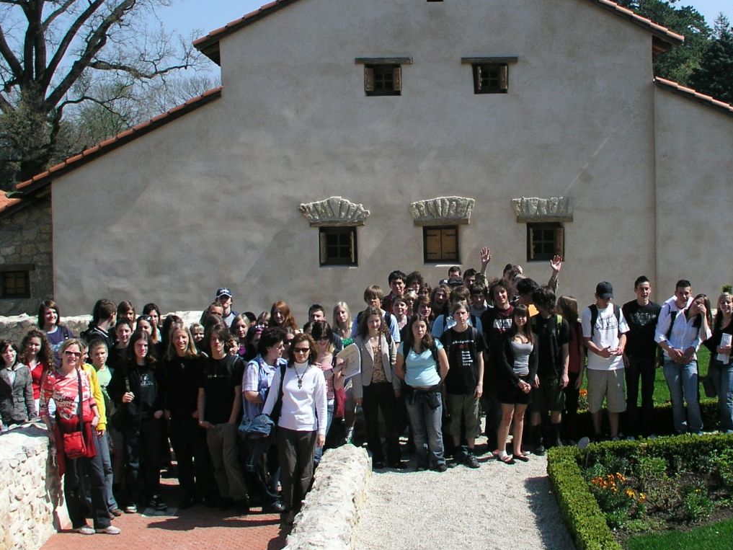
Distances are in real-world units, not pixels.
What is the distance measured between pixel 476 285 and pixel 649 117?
7.25m

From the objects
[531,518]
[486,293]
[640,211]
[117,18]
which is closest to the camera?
[531,518]

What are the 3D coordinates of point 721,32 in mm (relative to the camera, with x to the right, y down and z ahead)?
(18487, -12633, 50591)

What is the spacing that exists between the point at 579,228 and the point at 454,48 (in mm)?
4021

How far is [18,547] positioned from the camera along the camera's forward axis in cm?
887

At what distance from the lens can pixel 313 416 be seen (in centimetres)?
954

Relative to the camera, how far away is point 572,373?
11059 mm

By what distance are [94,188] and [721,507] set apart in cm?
1288

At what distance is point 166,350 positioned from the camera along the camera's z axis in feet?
33.8

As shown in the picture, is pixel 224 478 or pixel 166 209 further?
pixel 166 209

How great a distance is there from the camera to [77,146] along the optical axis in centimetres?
4232

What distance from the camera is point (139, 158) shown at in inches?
714

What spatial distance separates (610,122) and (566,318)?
7.90 m

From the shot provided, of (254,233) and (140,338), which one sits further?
(254,233)

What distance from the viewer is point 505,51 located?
58.6ft

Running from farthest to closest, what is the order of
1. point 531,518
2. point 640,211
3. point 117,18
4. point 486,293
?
point 117,18 → point 640,211 → point 486,293 → point 531,518

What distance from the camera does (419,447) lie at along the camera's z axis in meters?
10.8

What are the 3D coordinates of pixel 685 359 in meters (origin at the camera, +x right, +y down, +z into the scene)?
(3.54, 0.94, 10.90)

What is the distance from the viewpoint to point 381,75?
1817cm

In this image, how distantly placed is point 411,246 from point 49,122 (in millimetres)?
23015

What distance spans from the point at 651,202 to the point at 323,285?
20.4ft

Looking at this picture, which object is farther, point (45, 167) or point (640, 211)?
point (45, 167)

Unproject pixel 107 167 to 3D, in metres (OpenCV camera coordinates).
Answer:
(-4.78, -1.98, 18.17)
